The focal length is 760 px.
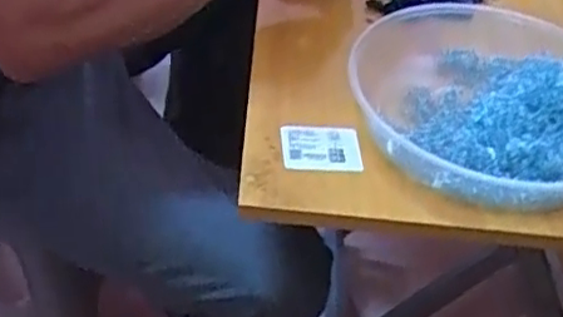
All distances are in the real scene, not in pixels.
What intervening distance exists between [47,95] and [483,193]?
39.4cm

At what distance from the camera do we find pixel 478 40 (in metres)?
0.714

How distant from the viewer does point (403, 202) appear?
538 mm

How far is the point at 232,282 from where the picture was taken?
643 millimetres

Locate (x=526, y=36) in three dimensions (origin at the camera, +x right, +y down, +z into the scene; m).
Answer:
(0.225, -0.112, 0.713)

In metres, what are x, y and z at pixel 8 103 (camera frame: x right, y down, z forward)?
(-0.248, -0.050, 0.682)

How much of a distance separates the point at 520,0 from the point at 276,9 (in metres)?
0.340

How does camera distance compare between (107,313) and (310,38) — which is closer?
(310,38)

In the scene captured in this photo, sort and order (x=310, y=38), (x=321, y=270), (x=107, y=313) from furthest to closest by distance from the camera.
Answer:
1. (x=107, y=313)
2. (x=310, y=38)
3. (x=321, y=270)

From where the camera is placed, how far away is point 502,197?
0.544 meters

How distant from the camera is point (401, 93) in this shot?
654 millimetres

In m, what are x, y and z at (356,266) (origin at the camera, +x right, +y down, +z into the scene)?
(0.121, 0.174, 1.236)

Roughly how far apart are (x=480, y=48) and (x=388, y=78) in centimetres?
11.0

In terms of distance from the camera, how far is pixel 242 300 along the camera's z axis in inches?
25.56

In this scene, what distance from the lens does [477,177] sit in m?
0.542

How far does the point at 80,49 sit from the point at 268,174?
0.238 meters

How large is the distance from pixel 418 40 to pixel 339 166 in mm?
170

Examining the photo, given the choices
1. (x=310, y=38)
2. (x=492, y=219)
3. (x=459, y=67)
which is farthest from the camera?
(x=310, y=38)

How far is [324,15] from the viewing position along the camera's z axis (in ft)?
2.797

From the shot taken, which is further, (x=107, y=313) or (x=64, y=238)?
(x=107, y=313)

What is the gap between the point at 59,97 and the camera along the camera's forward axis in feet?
2.280

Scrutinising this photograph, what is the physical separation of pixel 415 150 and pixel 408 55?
0.138 metres

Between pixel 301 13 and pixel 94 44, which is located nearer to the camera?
pixel 94 44
